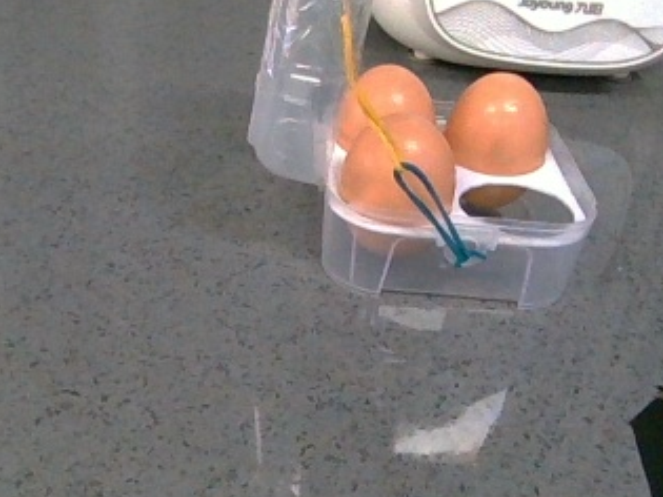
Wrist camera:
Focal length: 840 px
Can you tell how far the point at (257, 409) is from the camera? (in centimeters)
26.6 cm
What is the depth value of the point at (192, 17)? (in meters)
0.588 m
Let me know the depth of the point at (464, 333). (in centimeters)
31.4 cm
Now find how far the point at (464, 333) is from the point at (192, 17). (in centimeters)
36.7 cm
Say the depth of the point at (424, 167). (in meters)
0.305 m
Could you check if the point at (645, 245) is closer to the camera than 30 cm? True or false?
False
